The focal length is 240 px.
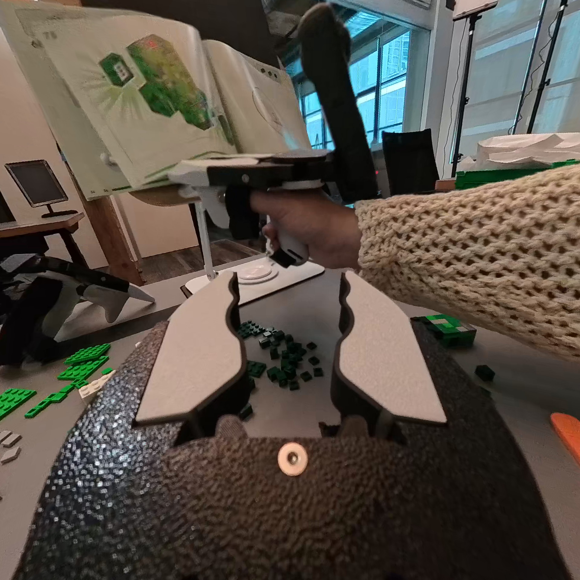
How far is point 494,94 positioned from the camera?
10.424 ft

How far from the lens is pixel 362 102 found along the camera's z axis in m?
4.513

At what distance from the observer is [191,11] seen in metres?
0.319

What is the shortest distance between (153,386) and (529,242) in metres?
0.202

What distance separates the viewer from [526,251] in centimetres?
14.6

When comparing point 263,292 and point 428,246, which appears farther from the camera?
point 263,292

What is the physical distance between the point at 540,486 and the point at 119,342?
1.278 ft

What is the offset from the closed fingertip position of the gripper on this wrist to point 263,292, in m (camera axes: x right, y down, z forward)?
(-0.041, 0.013, 0.239)

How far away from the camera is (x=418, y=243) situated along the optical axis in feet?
0.577

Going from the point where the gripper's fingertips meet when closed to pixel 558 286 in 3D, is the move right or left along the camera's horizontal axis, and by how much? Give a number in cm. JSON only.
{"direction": "right", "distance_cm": 15.2}

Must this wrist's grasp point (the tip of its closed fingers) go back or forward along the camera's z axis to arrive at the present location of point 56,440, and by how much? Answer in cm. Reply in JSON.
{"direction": "forward", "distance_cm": 4.2}

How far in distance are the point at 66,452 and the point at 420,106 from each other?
4974 millimetres

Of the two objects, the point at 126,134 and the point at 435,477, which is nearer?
the point at 435,477

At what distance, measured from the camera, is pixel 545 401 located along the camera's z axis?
17.7cm

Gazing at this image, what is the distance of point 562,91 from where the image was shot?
2783 millimetres

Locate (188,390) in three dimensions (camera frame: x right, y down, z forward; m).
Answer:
(-0.028, 0.027, 0.066)

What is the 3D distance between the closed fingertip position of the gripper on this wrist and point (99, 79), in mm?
306

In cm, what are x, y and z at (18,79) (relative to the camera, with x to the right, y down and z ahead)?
(-258.4, -200.1, 231.4)

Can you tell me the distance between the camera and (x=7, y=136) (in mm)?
2388

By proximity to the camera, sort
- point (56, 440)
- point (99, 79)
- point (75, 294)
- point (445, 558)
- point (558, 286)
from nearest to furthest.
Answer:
point (445, 558)
point (558, 286)
point (56, 440)
point (99, 79)
point (75, 294)

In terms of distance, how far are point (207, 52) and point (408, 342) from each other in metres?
0.443

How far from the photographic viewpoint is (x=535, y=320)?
0.145 meters

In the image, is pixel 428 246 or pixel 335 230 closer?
pixel 428 246

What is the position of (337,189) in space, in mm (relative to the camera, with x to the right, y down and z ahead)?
(44, -92, 224)

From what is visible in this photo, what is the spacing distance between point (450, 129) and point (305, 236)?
467.8cm

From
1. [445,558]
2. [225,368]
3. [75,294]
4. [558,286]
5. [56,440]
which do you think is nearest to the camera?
[445,558]

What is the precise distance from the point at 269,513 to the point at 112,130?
13.84 inches
